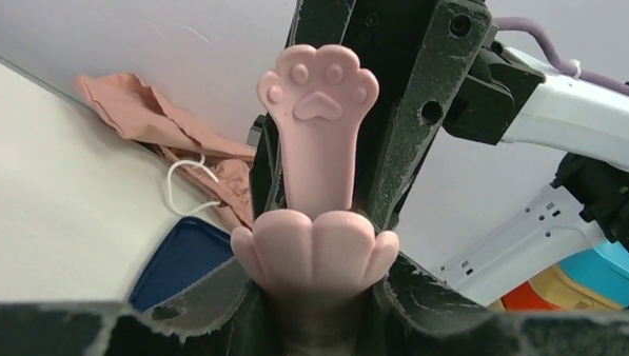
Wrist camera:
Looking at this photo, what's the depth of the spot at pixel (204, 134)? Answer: 69.0 centimeters from the camera.
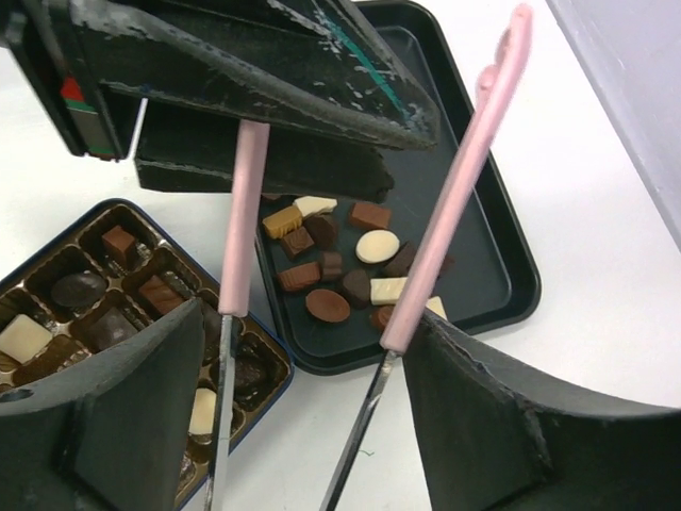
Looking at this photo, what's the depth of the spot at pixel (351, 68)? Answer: 10.8 centimeters from the camera.
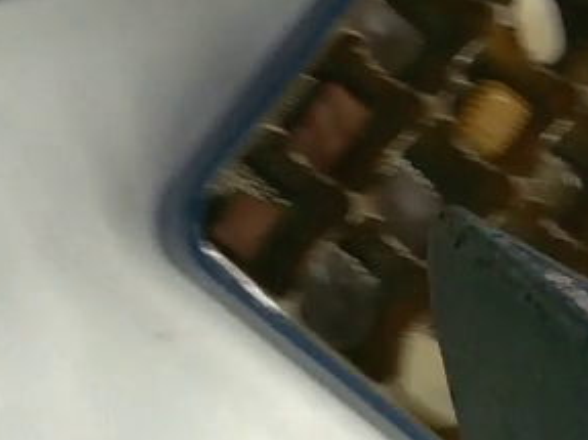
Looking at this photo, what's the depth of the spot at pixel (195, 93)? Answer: 32.6 centimeters from the camera.
